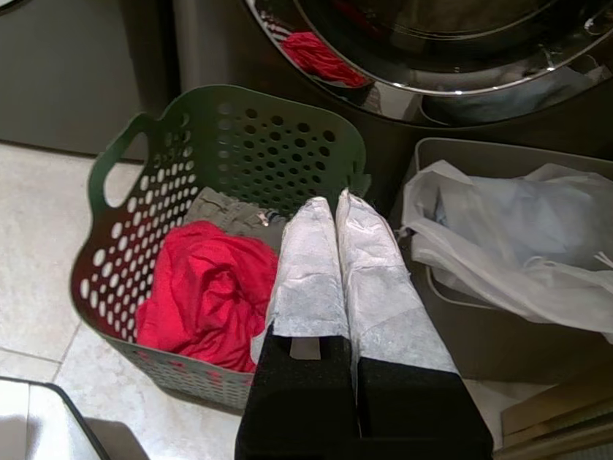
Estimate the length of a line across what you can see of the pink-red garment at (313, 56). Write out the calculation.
Actual span: about 10.4 cm
Edge pixels: (289, 36), (348, 86)
Apparent span = sqrt((348 - 289)^2 + (86 - 36)^2) = 77 px
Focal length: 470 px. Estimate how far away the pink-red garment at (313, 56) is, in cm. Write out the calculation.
Distance = focal length * actual span / apparent span = 470 * 10.4 / 77 = 63.5 cm
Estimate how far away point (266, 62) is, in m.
0.657
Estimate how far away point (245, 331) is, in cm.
63.9
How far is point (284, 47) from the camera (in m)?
0.623
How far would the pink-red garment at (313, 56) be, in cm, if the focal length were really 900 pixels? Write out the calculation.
Distance = focal length * actual span / apparent span = 900 * 10.4 / 77 = 121.6 cm
